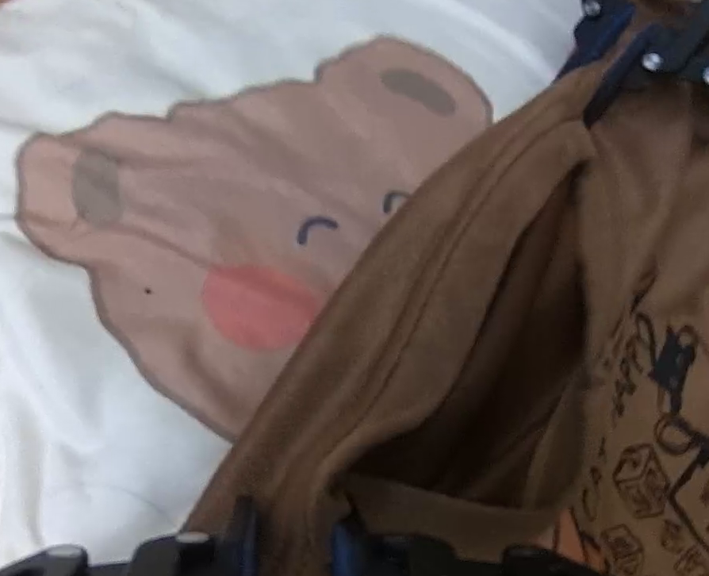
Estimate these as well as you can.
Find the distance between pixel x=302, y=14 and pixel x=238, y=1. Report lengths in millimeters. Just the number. 28
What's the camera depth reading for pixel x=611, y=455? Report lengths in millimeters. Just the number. 171
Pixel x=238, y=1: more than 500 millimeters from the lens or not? No
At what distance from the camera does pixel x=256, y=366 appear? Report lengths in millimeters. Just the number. 164
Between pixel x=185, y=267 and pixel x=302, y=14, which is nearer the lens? pixel x=185, y=267
